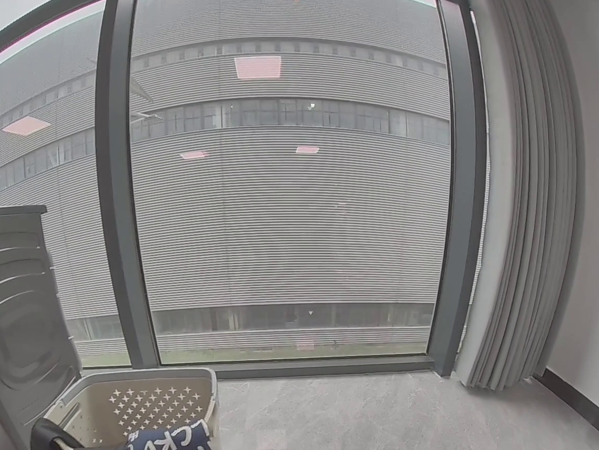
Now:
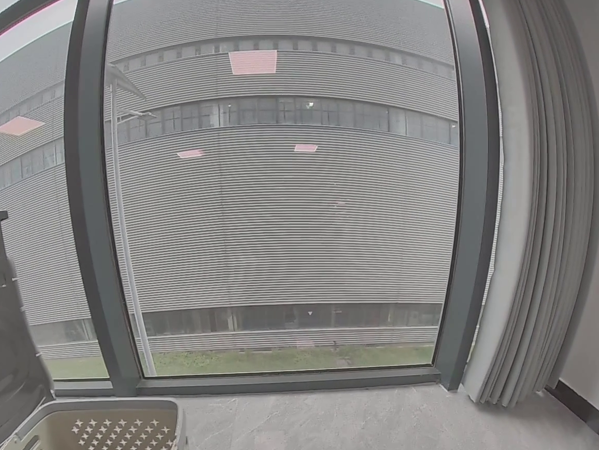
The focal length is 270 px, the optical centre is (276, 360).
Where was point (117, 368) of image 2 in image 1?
[139, 355]
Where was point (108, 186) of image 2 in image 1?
[132, 187]
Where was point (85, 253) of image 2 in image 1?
[112, 247]
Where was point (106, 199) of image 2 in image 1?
[131, 199]
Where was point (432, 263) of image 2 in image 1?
[426, 263]
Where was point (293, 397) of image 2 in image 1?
[299, 381]
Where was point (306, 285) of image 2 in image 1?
[312, 279]
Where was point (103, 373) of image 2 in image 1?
[124, 361]
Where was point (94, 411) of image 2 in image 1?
[132, 381]
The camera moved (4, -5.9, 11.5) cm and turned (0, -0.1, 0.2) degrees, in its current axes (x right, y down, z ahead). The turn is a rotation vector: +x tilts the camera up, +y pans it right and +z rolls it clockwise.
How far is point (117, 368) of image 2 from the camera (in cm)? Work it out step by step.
In image 1: (139, 355)
Lens distortion: too large to triangulate
Depth ≈ 101.0 cm
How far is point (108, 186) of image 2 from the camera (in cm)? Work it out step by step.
In image 1: (132, 187)
Lens distortion: too large to triangulate
Depth ≈ 81.8 cm
